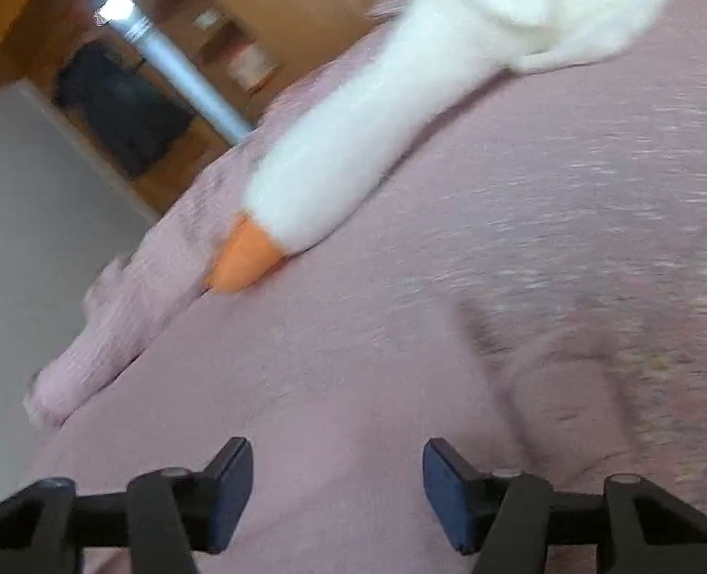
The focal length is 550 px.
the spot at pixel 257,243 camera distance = 620 millimetres
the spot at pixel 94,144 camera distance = 3403 millimetres
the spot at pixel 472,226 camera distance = 364 millimetres
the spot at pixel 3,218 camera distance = 2545 millimetres
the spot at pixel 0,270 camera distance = 2381 millimetres
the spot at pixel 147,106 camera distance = 2887 millimetres
